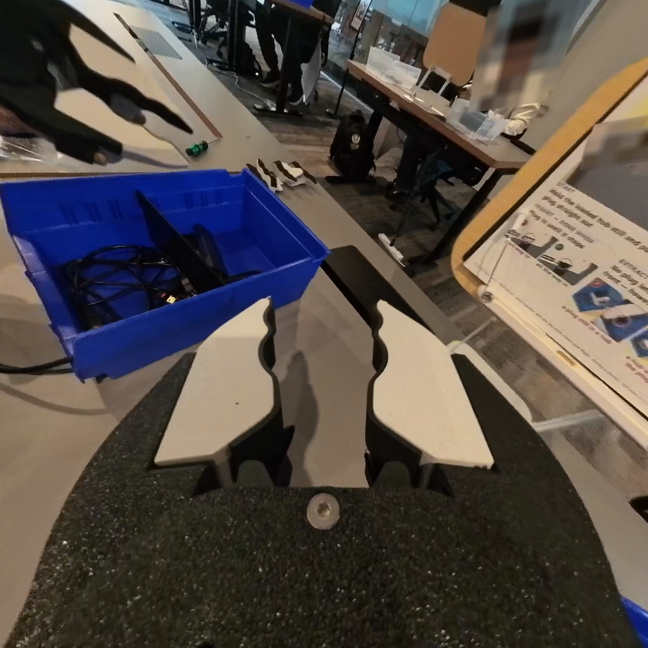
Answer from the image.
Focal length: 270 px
point (449, 383) distance to camera = 80 millimetres
real distance point (105, 97) to point (196, 82) = 837 millimetres
depth at point (105, 97) = 235 millimetres
depth of point (46, 128) = 191 millimetres
